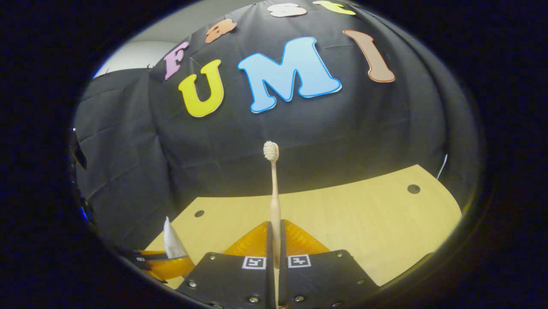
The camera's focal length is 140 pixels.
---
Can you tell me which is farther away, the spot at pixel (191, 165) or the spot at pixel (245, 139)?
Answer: The spot at pixel (191, 165)
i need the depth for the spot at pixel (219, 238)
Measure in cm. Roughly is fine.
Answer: Around 34 centimeters
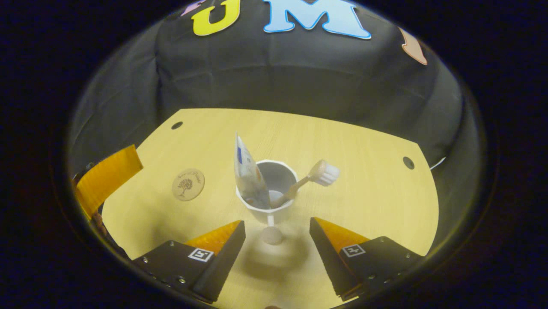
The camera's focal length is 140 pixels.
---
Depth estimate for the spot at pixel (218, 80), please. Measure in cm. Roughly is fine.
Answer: Around 48 centimeters
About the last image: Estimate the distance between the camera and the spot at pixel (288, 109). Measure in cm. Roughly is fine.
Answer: Around 50 centimeters
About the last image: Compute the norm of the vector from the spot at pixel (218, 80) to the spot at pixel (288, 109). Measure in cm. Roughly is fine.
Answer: Around 35 centimeters
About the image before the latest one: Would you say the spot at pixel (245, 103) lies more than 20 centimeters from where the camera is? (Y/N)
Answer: Y
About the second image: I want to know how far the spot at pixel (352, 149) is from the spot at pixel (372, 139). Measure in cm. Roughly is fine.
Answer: Around 11 centimeters
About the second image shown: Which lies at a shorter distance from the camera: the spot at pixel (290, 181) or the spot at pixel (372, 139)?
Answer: The spot at pixel (290, 181)
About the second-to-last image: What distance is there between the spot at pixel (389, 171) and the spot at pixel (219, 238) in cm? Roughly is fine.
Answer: Around 70 centimeters
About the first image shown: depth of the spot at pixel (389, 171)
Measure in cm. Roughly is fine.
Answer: Around 43 centimeters
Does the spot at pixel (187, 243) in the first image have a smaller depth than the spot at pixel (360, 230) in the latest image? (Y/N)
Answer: N
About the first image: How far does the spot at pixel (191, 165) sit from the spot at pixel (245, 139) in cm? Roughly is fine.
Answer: Around 43 centimeters
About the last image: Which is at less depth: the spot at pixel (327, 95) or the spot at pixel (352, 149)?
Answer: The spot at pixel (352, 149)
